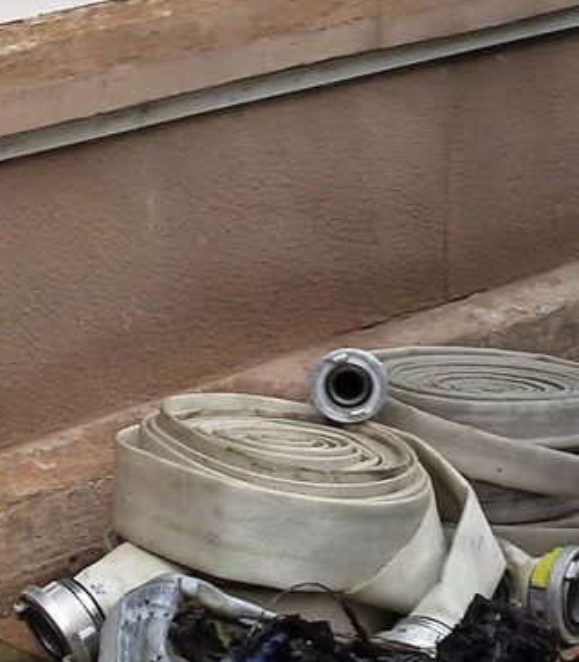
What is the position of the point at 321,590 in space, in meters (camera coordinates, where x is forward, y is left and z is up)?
(4.09, -0.06, -0.47)

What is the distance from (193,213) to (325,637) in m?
1.74

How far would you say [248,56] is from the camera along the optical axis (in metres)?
4.97

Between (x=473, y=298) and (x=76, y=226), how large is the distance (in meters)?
1.35

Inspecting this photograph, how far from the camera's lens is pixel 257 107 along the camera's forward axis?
5.09m

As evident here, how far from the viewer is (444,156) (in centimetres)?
559

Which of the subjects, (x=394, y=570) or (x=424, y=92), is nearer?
(x=394, y=570)

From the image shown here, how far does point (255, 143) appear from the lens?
5.10 m

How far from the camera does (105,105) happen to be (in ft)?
15.4

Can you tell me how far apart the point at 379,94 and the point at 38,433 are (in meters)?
1.24

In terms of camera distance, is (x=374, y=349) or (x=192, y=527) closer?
(x=192, y=527)

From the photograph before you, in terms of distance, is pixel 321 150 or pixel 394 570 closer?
pixel 394 570

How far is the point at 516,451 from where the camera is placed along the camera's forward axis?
468cm

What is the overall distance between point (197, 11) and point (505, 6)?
107cm

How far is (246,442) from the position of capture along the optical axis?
4383mm

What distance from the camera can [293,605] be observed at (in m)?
4.21

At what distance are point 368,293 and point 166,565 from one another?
1380 mm

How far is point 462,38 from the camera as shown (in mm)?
5564

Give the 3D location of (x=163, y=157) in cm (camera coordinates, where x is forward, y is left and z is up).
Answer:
(491, 27, 38)

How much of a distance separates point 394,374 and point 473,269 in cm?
82

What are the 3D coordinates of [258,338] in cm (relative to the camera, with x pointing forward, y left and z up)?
(522, 7, -2)
